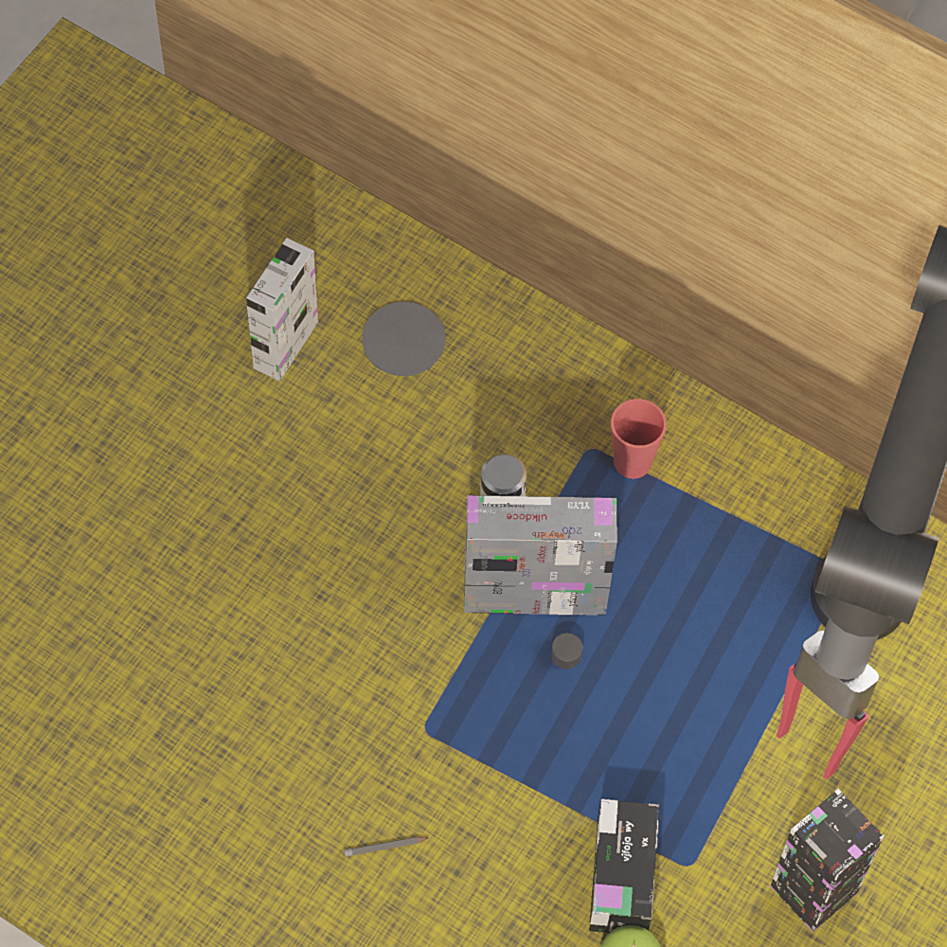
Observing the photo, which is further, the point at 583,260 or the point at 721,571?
the point at 583,260

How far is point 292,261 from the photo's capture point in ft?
10.82

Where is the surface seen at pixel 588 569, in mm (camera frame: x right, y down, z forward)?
(132, 111, 3173)

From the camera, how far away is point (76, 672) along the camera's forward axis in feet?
10.64

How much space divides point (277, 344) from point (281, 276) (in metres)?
0.10

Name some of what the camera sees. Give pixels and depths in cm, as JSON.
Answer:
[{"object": "box", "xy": [826, 860], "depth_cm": 295.0}]

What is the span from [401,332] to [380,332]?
2.6cm

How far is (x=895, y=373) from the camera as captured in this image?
3.54 m

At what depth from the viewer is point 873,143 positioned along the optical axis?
3.17m

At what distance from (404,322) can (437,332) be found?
0.04m

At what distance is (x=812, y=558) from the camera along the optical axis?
131.08 inches

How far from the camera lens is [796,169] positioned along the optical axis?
3.31m

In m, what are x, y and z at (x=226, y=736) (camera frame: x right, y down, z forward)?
(-0.288, 0.306, 3.213)

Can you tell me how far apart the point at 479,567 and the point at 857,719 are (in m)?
0.54

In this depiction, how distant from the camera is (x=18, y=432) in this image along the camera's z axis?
3386mm

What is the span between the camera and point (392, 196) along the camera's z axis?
3.96m
